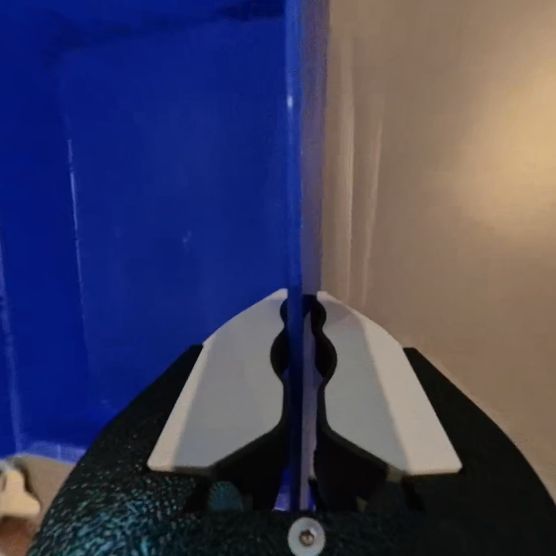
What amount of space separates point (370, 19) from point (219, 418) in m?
0.233

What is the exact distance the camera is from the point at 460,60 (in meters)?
0.186

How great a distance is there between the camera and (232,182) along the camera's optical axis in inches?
8.29

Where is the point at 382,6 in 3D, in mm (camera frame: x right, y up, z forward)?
(62, 151, 200)

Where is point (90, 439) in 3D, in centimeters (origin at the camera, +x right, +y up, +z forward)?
(-12.3, -11.0, 20.8)

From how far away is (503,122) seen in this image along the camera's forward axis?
178mm

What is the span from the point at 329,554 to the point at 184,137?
229mm

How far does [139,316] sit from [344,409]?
0.203 m

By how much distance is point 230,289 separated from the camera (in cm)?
21.3

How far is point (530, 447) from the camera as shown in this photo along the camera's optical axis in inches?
6.95

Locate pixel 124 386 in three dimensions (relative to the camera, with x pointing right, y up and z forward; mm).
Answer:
(-116, -86, 243)

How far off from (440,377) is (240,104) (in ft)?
0.628

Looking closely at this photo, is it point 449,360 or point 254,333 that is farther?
point 449,360

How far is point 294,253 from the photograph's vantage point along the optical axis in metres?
0.106

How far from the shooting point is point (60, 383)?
23.7cm

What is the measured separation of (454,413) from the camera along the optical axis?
0.068 metres

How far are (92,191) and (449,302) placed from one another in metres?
0.256

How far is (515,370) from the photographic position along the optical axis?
0.587 ft

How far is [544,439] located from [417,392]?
180mm
